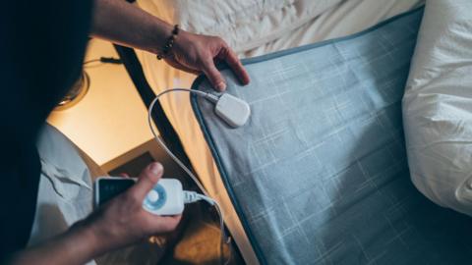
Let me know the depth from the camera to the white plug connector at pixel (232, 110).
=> 56.7 centimetres
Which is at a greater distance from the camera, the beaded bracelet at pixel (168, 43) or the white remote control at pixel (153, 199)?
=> the beaded bracelet
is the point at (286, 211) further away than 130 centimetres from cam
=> no
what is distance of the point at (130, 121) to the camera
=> 87.5 centimetres
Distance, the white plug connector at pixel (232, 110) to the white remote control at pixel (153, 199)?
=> 20.6 centimetres
